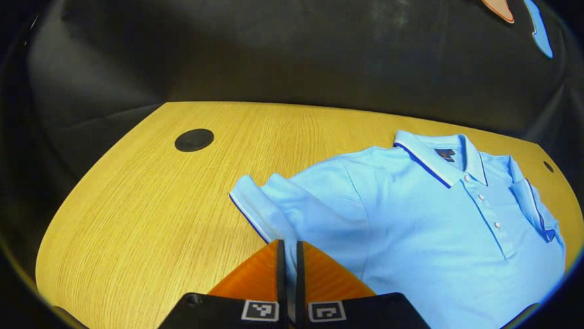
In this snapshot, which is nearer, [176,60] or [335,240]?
[335,240]

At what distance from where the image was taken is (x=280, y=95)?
0.336m

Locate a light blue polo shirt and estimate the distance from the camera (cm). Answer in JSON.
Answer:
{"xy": [438, 227], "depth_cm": 16.3}

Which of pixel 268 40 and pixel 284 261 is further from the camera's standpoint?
pixel 268 40

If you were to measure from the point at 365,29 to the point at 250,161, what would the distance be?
0.893 feet

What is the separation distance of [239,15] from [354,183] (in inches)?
12.09

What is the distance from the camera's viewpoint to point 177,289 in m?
0.109

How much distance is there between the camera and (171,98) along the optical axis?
0.340 m

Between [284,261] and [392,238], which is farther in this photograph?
[392,238]

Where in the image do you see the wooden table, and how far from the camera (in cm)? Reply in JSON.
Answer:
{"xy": [147, 208], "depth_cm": 16.1}

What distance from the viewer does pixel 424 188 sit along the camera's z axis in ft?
0.676

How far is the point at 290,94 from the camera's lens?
1.094 ft

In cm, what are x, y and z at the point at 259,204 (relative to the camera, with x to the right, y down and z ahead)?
(-2.7, 3.8, 17.3)

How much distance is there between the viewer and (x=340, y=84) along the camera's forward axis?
31.2 cm

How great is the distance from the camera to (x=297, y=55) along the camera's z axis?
0.920 feet

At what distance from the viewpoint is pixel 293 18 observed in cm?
23.6

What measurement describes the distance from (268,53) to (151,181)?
0.844 ft

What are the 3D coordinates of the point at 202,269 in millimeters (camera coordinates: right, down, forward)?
(-64, 87, 125)

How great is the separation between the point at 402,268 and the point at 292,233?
0.098 m
